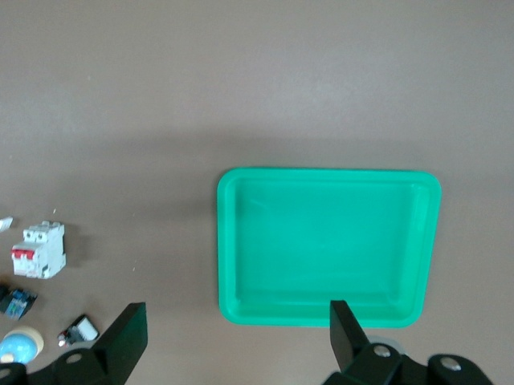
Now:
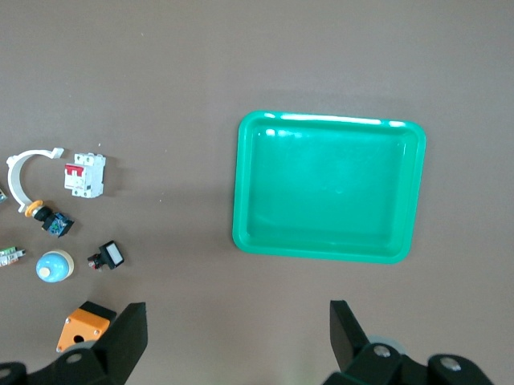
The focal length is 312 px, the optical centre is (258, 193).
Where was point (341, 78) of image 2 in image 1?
[338, 120]
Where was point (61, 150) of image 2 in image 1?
[9, 220]
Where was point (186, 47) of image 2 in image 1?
[145, 92]
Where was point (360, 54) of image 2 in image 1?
[359, 90]
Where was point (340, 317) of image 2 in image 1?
on the gripper
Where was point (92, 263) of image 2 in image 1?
[63, 342]
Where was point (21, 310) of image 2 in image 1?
out of view
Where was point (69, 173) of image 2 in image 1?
[17, 258]
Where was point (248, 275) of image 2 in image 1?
[241, 342]
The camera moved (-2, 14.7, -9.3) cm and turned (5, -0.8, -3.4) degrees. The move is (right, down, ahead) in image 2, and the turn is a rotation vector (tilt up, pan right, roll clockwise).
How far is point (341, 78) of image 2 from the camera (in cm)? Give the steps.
Match in image 1: (338, 120)
Lens distortion: small
Corrected for the turn = (338, 120) rotated by (-5, 0.8, 3.4) degrees = (345, 153)
Disparity in y = 153 - 78 = 75 px
Pixels from centre = 153 - 193 = -40 px
Depth = (focal length × move down - pixels from centre × move ahead) / disparity = (312 × 14.7 - (-40) × (-9.3)) / 75 = (4586.4 - 372) / 75 = 4214.4 / 75 = 56.2 cm
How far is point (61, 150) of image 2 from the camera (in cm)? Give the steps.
Match in image 1: (9, 220)
Lens distortion: small
Corrected for the turn = (9, 220) rotated by (-5, 0.8, 3.4) degrees = (12, 232)
Disparity in y = 232 - 150 = 82 px
Pixels from centre = 232 - 193 = 39 px
Depth = (focal length × move down - pixels from centre × move ahead) / disparity = (312 × 14.7 - 39 × (-9.3)) / 82 = (4586.4 - (-362.7)) / 82 = 4949.1 / 82 = 60.4 cm
